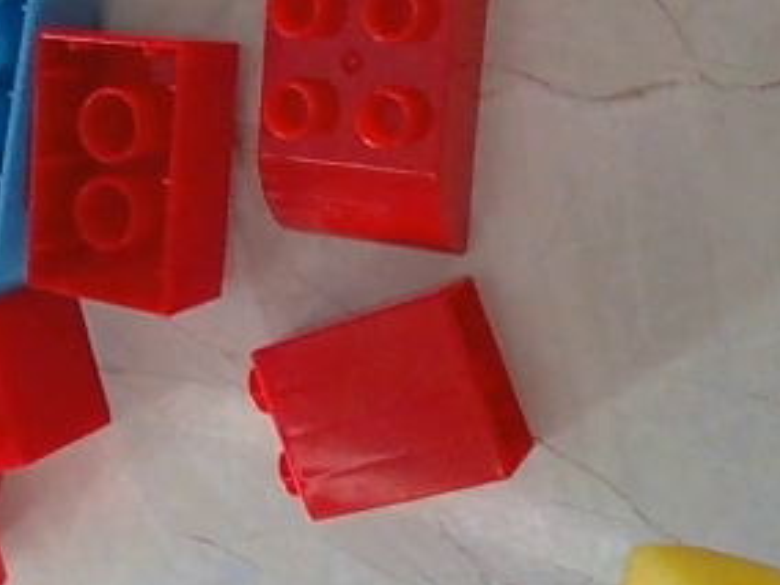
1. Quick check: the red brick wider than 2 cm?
yep
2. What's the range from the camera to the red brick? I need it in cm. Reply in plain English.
Looking through the camera, the red brick is about 17.7 cm away.
